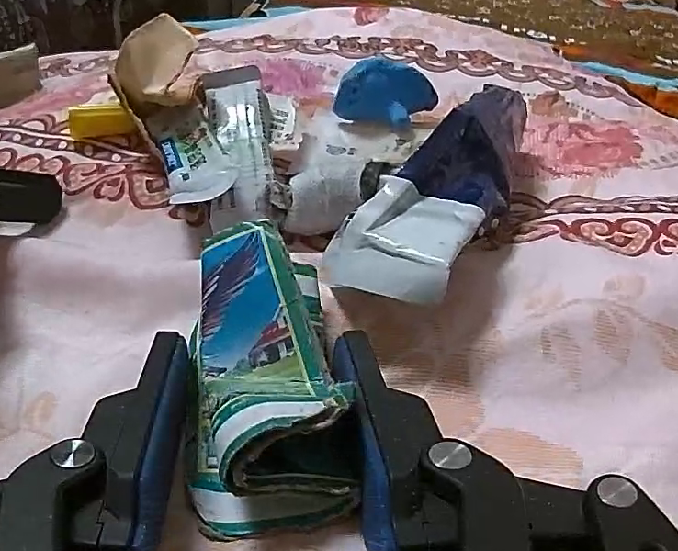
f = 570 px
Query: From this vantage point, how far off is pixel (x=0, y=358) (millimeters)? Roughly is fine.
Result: 123 mm
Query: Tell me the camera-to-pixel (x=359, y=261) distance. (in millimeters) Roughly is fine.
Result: 117 mm
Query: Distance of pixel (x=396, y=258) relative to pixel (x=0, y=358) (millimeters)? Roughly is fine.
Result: 99 mm
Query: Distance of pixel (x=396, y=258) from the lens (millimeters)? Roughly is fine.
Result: 116 mm
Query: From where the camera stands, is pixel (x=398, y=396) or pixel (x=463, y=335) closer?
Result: pixel (x=398, y=396)
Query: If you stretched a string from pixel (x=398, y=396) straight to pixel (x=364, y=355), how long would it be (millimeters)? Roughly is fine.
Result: 12 mm
